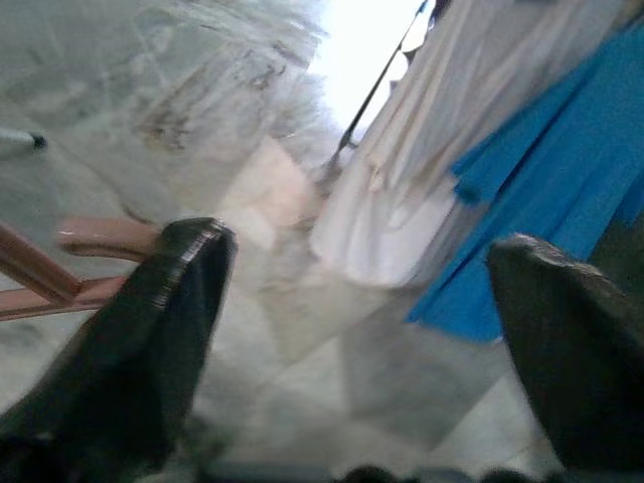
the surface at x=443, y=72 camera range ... 25.8 inches
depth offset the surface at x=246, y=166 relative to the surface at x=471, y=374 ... 6.2 inches
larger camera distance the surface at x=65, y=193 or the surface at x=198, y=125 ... the surface at x=198, y=125
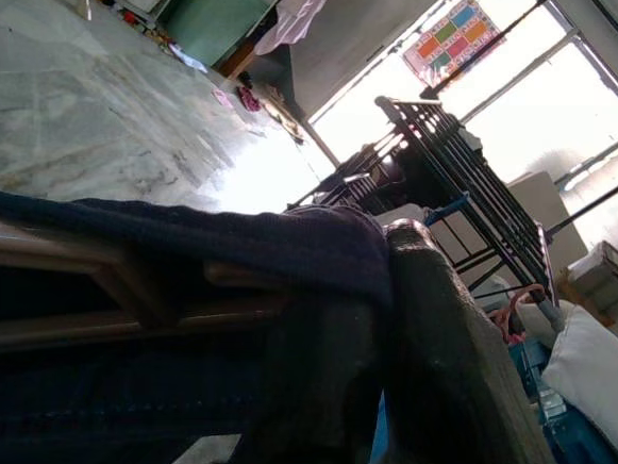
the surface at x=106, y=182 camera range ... 53.0 inches
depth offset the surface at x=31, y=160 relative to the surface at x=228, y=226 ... 43.6 inches
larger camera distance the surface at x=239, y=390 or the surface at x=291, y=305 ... the surface at x=239, y=390
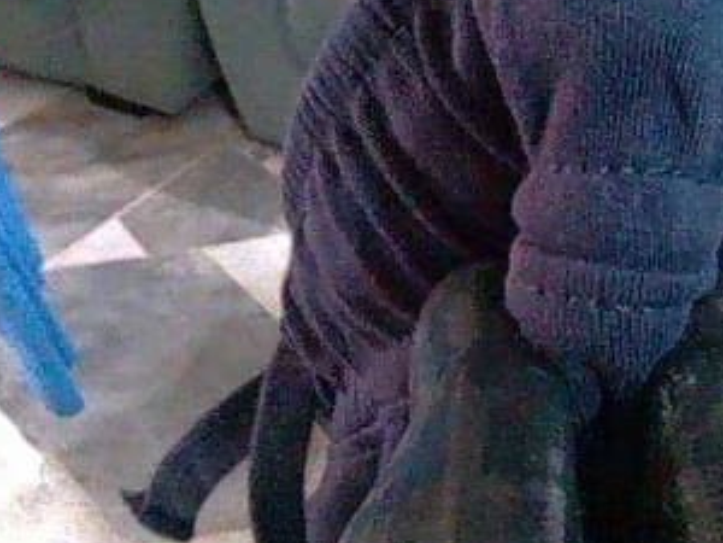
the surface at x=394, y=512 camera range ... 2.5 inches
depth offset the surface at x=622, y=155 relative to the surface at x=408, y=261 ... -1.9 inches
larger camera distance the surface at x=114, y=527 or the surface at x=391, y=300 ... the surface at x=114, y=527
